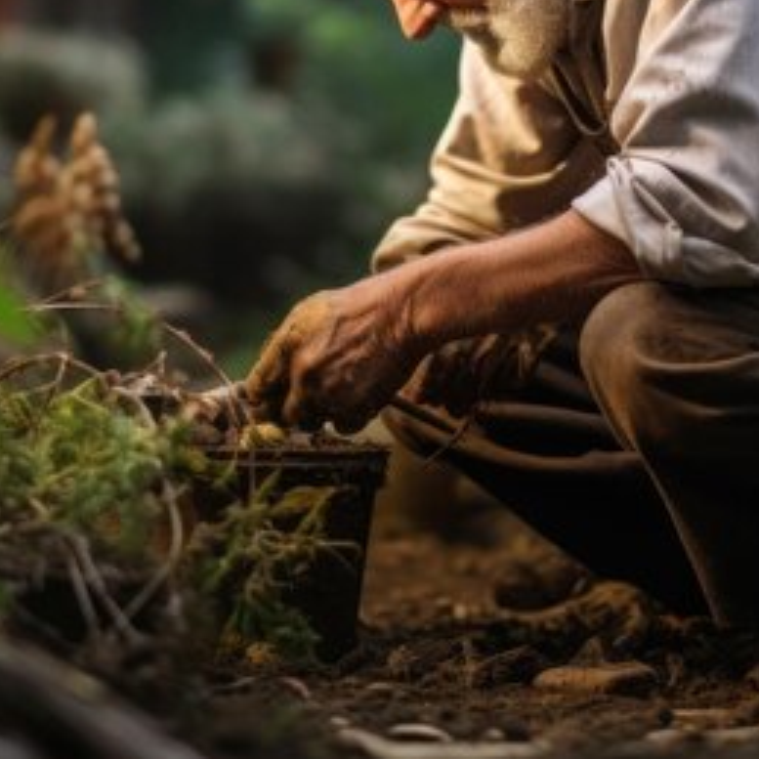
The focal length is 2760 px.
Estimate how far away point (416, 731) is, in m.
3.69
